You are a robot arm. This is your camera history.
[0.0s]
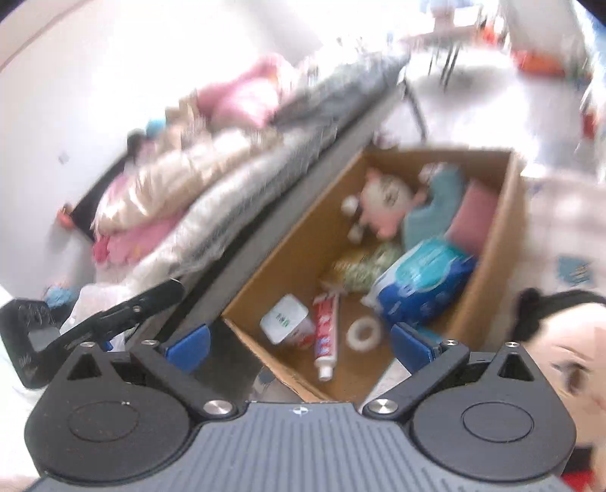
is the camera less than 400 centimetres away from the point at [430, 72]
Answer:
yes
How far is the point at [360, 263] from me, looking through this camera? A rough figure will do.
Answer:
About 42 centimetres.
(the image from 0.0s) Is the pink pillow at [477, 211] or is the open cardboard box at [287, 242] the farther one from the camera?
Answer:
The open cardboard box lies farther out.
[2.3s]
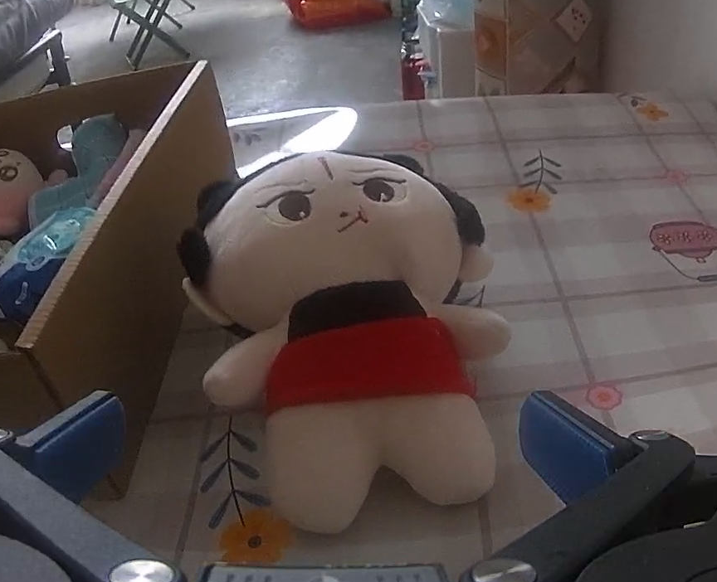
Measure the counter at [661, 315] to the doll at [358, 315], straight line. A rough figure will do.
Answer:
I'd say 18 centimetres.
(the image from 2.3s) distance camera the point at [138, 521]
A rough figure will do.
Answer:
I'd say 26 centimetres.
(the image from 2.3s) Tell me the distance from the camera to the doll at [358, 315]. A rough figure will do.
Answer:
Approximately 25 centimetres.
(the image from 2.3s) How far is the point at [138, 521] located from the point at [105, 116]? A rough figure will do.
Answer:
roughly 39 centimetres
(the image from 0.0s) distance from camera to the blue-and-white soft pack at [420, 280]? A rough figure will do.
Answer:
The blue-and-white soft pack at [420, 280] sits about 30 centimetres away.
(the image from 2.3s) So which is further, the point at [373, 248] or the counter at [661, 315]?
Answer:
the counter at [661, 315]
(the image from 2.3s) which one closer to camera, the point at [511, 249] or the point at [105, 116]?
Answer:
Going with the point at [511, 249].
